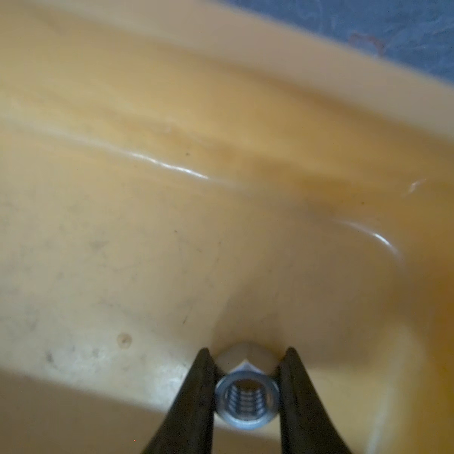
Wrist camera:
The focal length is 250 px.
Q1. Fingers closer to the nut at (245, 397) or the box at (75, 236)?
A1. The nut

